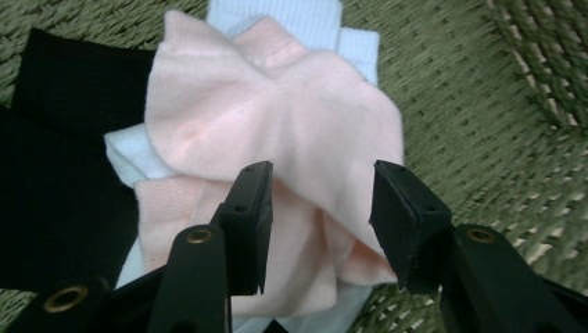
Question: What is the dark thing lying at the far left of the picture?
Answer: It is a piece of black fabric, possibly a sock.

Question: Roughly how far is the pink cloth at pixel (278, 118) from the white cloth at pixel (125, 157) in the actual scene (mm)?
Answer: 67 mm

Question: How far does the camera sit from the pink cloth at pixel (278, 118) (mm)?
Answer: 119 mm

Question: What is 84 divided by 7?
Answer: 12

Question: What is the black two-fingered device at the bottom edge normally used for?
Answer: Gripping and picking up objects

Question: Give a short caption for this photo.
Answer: Gripper over a pile of socks

